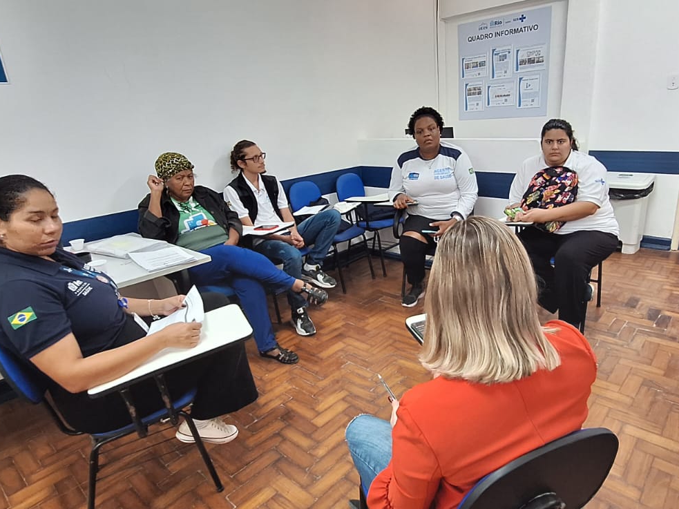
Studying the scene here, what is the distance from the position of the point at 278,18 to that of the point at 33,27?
1663 millimetres

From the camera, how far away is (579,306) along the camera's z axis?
8.10 feet

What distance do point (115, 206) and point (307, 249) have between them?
1.32m

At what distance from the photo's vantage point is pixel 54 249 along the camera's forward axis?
1.49 meters

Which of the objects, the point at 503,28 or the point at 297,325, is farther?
the point at 503,28

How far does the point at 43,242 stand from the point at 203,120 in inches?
76.1

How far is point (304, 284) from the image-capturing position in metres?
2.80

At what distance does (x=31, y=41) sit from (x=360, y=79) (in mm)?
2560

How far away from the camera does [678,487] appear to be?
1.62 metres

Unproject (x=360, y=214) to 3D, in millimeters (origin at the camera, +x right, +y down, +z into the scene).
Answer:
(180, -342, 3744)

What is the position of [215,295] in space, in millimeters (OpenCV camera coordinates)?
(-577, 189, 2054)

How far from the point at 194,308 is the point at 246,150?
1.78 metres

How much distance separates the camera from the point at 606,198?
2.55 meters

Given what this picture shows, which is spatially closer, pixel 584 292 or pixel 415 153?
pixel 584 292

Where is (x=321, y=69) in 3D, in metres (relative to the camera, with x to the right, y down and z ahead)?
(-0.15, -1.58, 3.74)

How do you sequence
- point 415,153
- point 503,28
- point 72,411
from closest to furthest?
point 72,411 < point 415,153 < point 503,28

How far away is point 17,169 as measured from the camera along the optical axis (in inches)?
95.0

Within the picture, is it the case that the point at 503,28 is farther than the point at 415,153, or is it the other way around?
the point at 503,28

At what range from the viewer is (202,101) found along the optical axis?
10.1ft

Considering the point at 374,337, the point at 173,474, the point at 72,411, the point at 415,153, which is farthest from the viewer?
the point at 415,153

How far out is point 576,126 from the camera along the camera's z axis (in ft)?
13.0

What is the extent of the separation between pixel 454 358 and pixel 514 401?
13 centimetres

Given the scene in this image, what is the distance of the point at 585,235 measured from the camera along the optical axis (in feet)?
8.23
